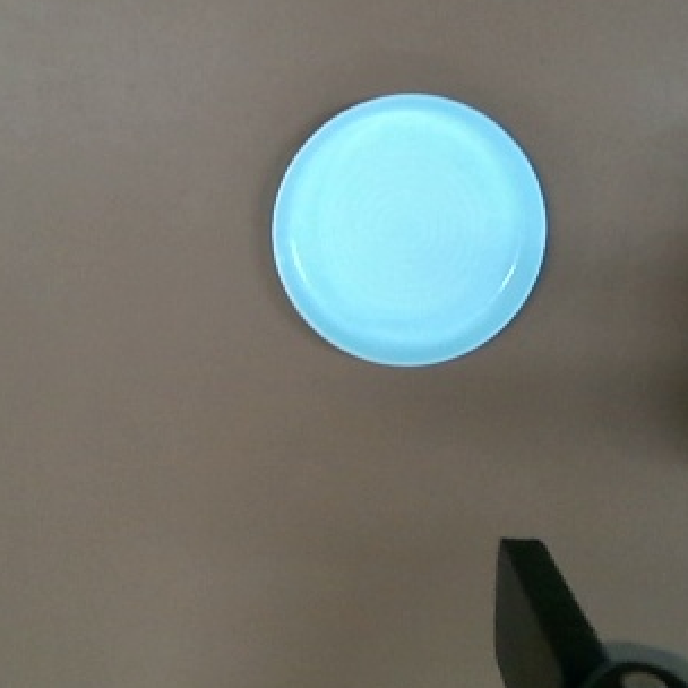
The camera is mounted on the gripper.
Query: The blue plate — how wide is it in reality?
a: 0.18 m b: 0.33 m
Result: a
